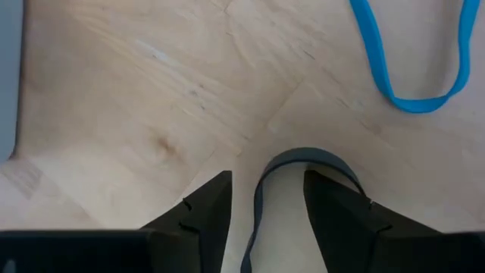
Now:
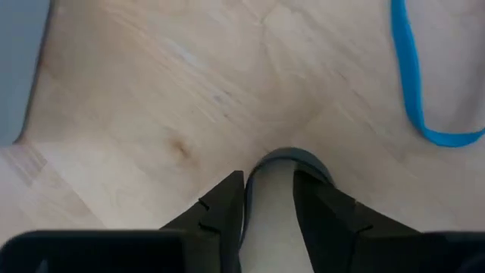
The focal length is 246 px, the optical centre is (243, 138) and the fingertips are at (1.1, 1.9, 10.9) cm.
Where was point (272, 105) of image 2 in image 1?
[246, 92]
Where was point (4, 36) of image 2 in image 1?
out of view
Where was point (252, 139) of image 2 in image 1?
[231, 128]
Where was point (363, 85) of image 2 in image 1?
[330, 61]
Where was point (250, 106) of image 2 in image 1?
[225, 96]
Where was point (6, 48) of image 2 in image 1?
out of view
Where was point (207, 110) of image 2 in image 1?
[184, 105]
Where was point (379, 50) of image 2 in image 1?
[341, 24]
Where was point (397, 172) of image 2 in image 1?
[375, 144]
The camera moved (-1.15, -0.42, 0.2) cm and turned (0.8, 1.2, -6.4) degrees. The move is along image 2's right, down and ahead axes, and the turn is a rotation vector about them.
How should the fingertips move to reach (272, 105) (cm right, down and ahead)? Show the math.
In image 1: (246, 92)
Lens distortion: small
Corrected for the turn = (246, 92) rotated by (-0.8, -1.2, 6.4) degrees = (246, 96)
Parallax in x = 246 − 272 = -26 px
Pixels from centre = 246 − 243 = 3 px
Depth = (focal length × move right − pixels from centre × move ahead) / parallax = (246 × (-1.15) − 3 × 0.2) / (-26) = (-282.9 − 0.6) / (-26) = -283.5 / (-26) = 10.9 cm
Right of the camera = (x − centre x) × depth / focal length = (272 − 243) × 10.9 / 246 = 1.3 cm
Down from the camera = (y − centre y) × depth / focal length = (105 − 138) × 10.9 / 246 = -1.5 cm
From the fingertips = (right, down, depth) − fingertips = (1.3, -1.5, 10.9) − (1.1, 1.9, 10.9) = (0.2, -3.4, 0.0) cm
Between the fingers? no
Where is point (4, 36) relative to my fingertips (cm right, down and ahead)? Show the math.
In image 1: out of view, so can't triangulate
Estimated depth ≈ 11.8 cm
Right of the camera = (x − centre x) × depth / focal length = (4 − 243) × 11.8 / 246 = -11.5 cm
Down from the camera = (y − centre y) × depth / focal length = (36 − 138) × 11.8 / 246 = -4.9 cm
From the fingertips = (right, down, depth) − fingertips = (-11.5, -4.9, 11.8) − (1.1, 1.9, 10.9) = (-12.6, -6.8, 0.9) cm
Between the fingers? no
